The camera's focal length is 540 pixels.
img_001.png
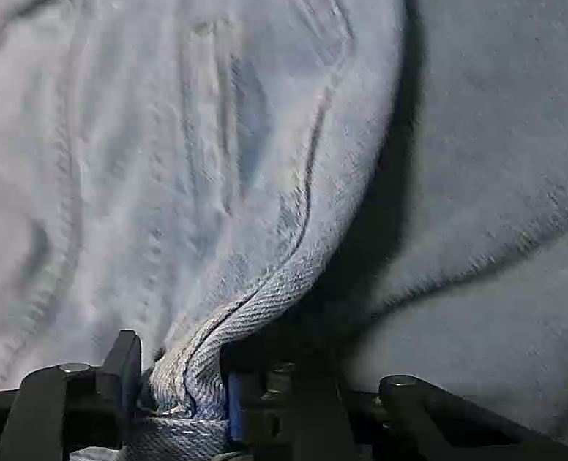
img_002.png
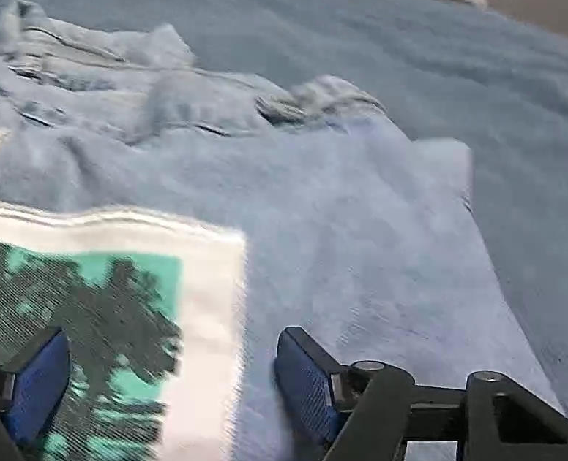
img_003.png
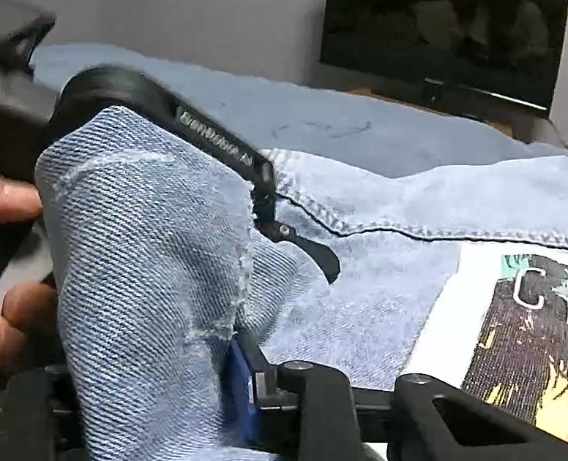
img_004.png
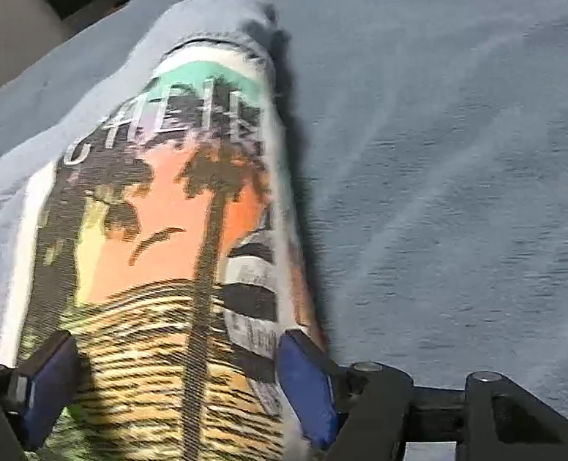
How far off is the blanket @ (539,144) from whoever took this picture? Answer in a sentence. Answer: The range from the camera to the blanket @ (539,144) is 203 mm.
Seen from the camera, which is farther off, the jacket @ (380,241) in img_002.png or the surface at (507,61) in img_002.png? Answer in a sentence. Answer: Comparing the surface at (507,61) in img_002.png and the jacket @ (380,241) in img_002.png, the more distant object is the surface at (507,61) in img_002.png.
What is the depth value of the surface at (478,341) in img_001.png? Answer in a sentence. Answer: The photo places the surface at (478,341) in img_001.png at a depth of 175 mm.
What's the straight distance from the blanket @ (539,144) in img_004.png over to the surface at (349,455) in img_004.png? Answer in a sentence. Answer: From the blanket @ (539,144) in img_004.png to the surface at (349,455) in img_004.png it is 175 mm.
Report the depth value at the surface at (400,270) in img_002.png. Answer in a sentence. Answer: Looking through the camera, the surface at (400,270) in img_002.png is about 228 mm away.
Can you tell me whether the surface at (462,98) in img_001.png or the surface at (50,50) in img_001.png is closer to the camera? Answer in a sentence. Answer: When the surface at (462,98) in img_001.png and the surface at (50,50) in img_001.png are compared by distance to the camera, the closer is the surface at (462,98) in img_001.png.
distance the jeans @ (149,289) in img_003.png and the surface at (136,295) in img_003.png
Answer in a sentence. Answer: distance from the jeans @ (149,289) in img_003.png to the surface at (136,295) in img_003.png is roughly 3 mm
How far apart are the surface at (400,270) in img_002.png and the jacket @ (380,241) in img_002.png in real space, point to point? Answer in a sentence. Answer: The distance of the surface at (400,270) in img_002.png from the jacket @ (380,241) in img_002.png is about 19 mm.
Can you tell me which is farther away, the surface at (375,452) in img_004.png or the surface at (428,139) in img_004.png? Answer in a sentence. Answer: Given the surface at (375,452) in img_004.png and the surface at (428,139) in img_004.png, the farther one from the lens is the surface at (428,139) in img_004.png.
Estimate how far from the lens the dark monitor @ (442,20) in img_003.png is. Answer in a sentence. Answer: The depth of the dark monitor @ (442,20) in img_003.png is 1671 mm.
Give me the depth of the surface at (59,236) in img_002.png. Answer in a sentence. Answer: From the lens, the surface at (59,236) in img_002.png is about 191 mm away.
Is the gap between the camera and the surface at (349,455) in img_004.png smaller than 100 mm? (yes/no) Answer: yes
